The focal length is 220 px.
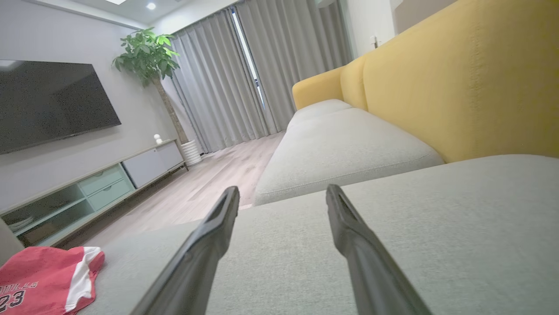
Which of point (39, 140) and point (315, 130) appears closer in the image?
point (315, 130)

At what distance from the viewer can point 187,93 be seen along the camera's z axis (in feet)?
12.226

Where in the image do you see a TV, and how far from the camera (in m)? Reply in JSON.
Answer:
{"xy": [53, 105], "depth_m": 1.858}

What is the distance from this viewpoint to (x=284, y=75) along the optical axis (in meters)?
3.399

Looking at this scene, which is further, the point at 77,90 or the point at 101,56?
the point at 101,56

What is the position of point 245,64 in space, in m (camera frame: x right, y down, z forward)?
(-0.556, -1.762, 3.437)

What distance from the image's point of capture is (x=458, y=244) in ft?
0.748

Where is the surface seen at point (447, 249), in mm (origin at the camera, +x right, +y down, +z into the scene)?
(180, 80, 226)

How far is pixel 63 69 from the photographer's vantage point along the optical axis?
2.009 metres

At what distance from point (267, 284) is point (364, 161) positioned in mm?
458

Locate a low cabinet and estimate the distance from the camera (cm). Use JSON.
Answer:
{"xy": [87, 192], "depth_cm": 178.6}

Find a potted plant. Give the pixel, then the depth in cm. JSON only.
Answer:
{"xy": [149, 57], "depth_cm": 280.3}

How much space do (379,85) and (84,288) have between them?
1280mm

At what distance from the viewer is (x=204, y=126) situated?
3885mm

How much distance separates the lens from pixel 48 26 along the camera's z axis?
79.20 inches

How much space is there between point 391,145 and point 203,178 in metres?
2.165

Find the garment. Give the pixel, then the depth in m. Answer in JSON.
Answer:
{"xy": [44, 280], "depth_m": 0.353}

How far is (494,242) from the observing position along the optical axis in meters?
0.216

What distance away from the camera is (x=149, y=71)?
2970 millimetres

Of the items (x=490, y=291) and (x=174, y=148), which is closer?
(x=490, y=291)

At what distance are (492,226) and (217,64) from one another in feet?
12.964
